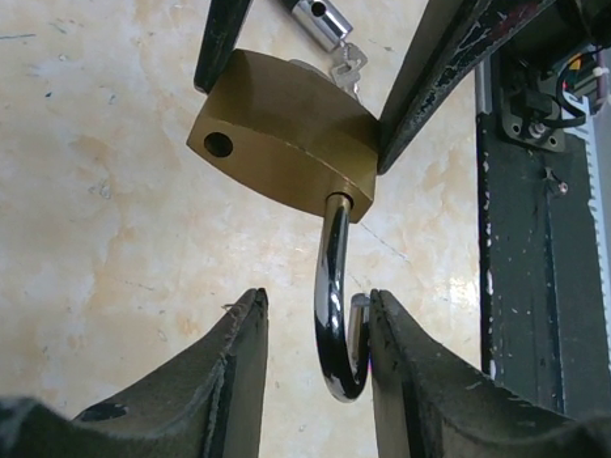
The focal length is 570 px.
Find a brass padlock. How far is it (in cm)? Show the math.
Position in the image: (283, 132)
Opposite edges: (210, 94), (376, 177)
Span in the image = √((376 − 210)² + (177 − 94)²) = 186 px
Real span ≈ 4.6 cm
Depth = focal length × real span / span in the image = 570 × 4.6 / 186 = 14.1 cm
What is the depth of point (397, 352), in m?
0.101
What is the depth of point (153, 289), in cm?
31.3
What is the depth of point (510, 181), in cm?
45.4
